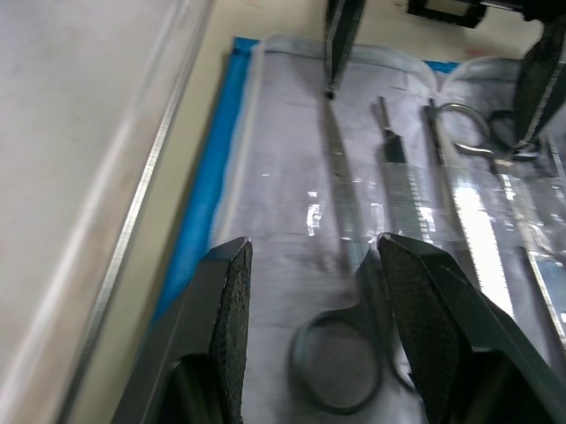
Who's farther from the camera here, the surface at (309, 383) or the surface at (461, 195)? -> Between the surface at (309, 383) and the surface at (461, 195), the object deeper in the scene is the surface at (461, 195).
how far away is the surface at (347, 321) from the camera in this shot -> The estimated depth of the surface at (347, 321) from the camera is 102 mm.
What's the distance to the surface at (26, 312) from the camera position? -> From the viewpoint of this photo, the surface at (26, 312) is 107 mm away.
How far is the surface at (340, 55) from where the picture was taken? -> Judging by eye, the surface at (340, 55) is 145 mm from the camera.
how much farther is the surface at (352, 120) compared to the surface at (281, 372) -> Relative to the camera, the surface at (352, 120) is deeper than the surface at (281, 372) by 49 mm.
I'm wondering how far the surface at (281, 372) is from the surface at (461, 195). -> The distance from the surface at (461, 195) to the surface at (281, 372) is 89 mm.
